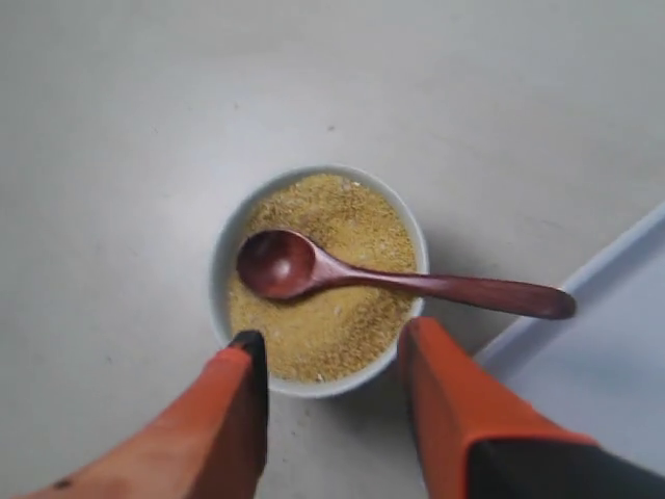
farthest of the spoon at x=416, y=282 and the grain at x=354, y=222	the grain
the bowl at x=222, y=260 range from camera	11.4 in
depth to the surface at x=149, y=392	13.3 in
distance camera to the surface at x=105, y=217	15.6 in
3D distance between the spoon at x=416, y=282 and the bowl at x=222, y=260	4.4 in
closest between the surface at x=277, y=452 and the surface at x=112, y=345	the surface at x=277, y=452
